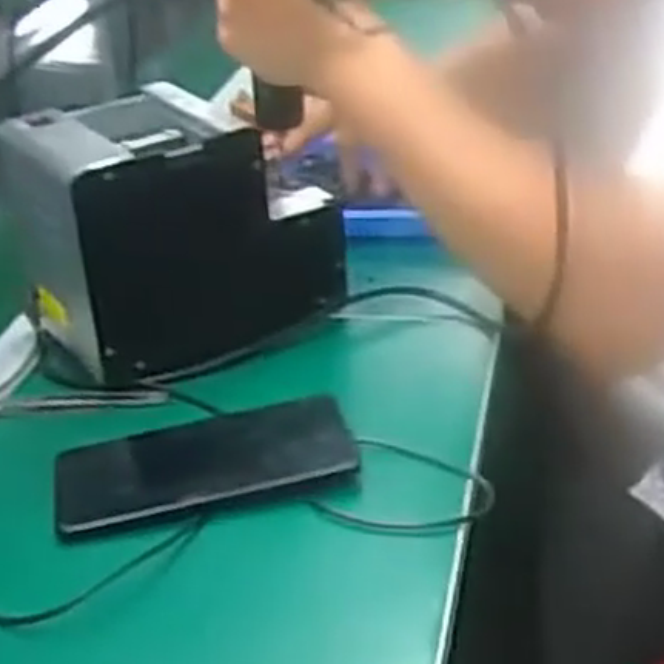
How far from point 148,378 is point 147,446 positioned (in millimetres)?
102

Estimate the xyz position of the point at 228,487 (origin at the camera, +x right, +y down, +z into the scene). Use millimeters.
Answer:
(-57, 85, 643)

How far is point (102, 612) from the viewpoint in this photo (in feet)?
1.912

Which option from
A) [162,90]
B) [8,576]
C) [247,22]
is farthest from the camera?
[162,90]

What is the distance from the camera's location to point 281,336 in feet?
2.557

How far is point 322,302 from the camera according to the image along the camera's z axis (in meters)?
0.788

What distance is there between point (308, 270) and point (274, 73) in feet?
0.430

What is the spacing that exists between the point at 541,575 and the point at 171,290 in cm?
34.6

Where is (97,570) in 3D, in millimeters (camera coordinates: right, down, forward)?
(-121, 123, 601)

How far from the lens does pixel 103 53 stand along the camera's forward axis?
2.584 meters

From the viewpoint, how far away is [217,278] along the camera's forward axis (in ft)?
2.426

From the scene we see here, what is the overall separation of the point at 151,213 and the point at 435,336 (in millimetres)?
216

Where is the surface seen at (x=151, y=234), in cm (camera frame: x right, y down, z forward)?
(-10.9, -5.9, 70.4)

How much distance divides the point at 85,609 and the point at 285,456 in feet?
0.448

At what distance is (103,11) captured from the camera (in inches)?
101.74

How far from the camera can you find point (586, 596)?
84.8 cm

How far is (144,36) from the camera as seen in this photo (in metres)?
2.710

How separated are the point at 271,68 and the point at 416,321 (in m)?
0.199

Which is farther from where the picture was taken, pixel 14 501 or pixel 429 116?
pixel 429 116

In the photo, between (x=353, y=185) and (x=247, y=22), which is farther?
(x=353, y=185)

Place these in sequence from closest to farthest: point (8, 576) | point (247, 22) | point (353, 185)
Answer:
1. point (8, 576)
2. point (247, 22)
3. point (353, 185)

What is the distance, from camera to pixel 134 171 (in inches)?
26.75
